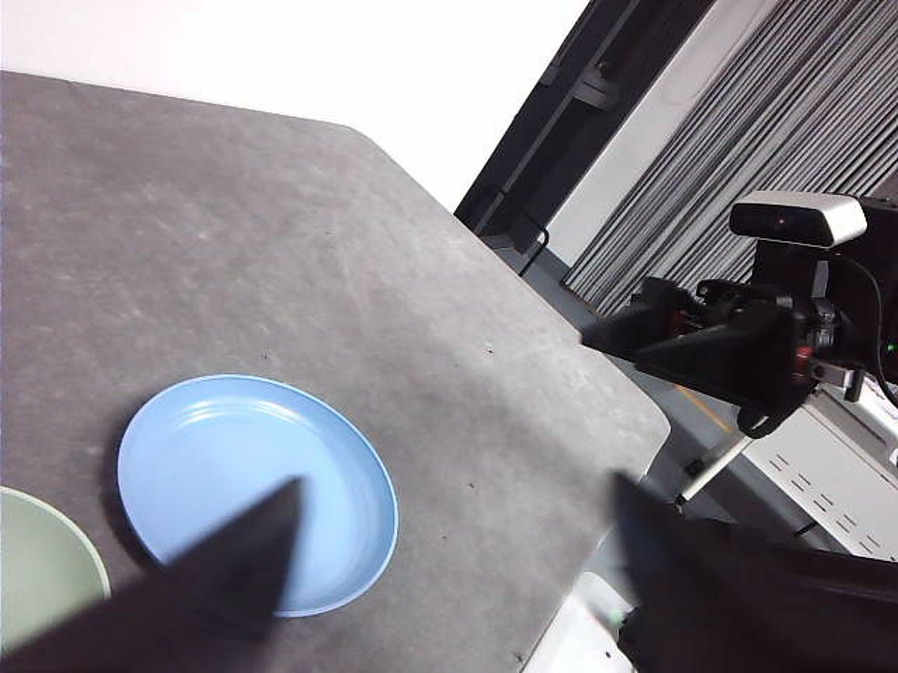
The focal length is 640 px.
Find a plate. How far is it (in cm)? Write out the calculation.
Location: (213, 442)
Opposite edges: (126, 429), (392, 549)
Size in pixels = sqrt((392 - 126)^2 + (549 - 429)^2) = 292 px
Physical size: about 19.8 cm
Depth = focal length * physical size / size in pixels = 640 * 19.8 / 292 = 43.4 cm
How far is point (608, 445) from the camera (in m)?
0.82
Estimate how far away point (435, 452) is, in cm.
61.7
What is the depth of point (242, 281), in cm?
64.5
